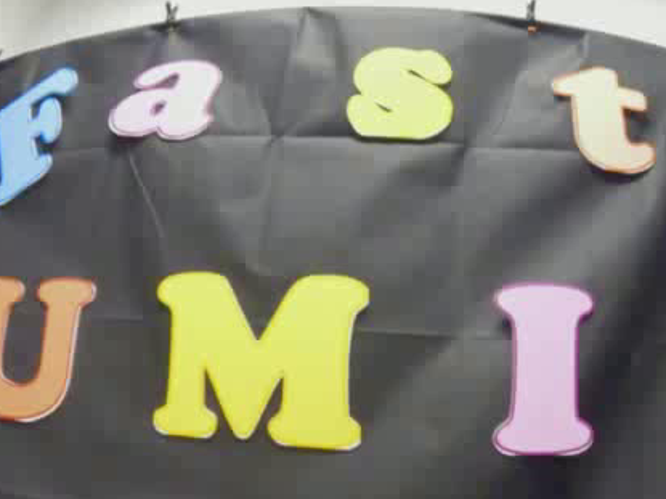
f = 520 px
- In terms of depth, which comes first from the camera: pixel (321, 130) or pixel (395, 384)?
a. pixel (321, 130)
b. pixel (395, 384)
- b. pixel (395, 384)
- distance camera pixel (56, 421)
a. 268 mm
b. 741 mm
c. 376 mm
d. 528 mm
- b. 741 mm
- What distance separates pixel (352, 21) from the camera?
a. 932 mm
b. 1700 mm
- a. 932 mm
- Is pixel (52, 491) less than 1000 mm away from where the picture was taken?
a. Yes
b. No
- a. Yes
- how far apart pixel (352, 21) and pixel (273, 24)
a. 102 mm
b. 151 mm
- b. 151 mm
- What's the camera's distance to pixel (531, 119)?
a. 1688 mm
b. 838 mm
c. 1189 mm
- b. 838 mm
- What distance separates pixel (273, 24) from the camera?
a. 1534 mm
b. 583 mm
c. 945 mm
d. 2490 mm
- c. 945 mm
